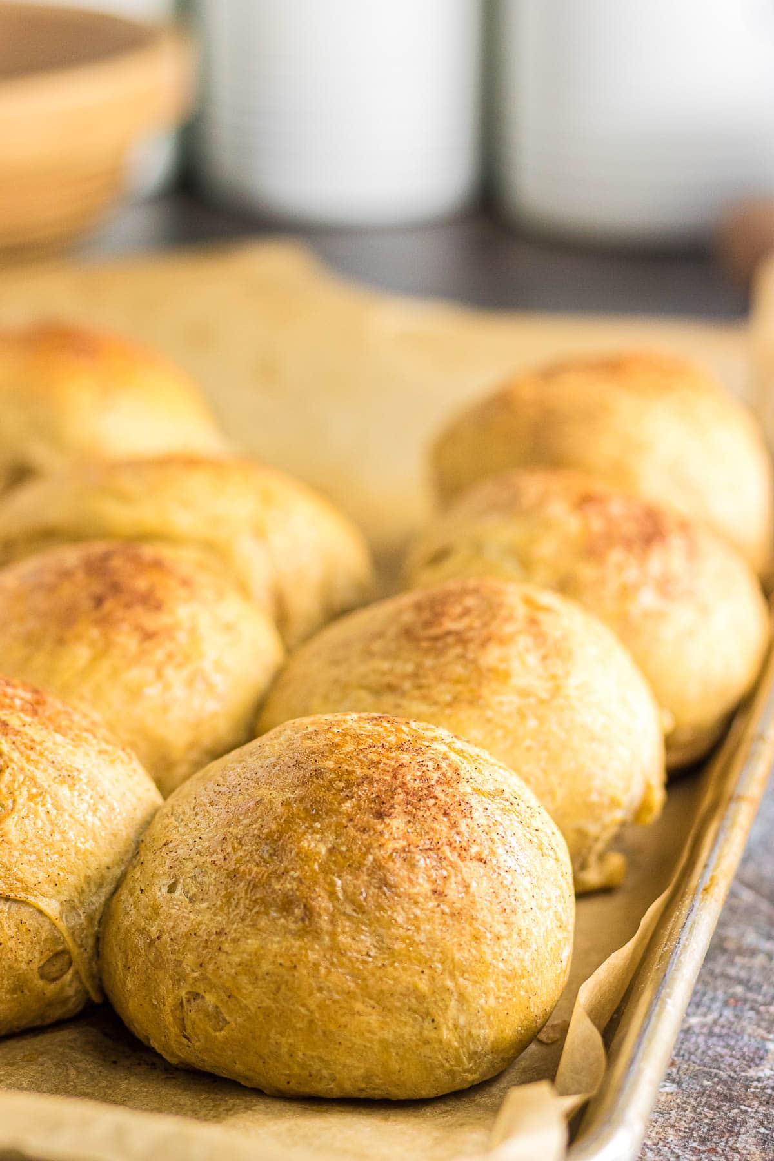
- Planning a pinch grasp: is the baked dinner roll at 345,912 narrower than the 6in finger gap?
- Yes
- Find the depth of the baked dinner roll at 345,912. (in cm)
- 35.3cm
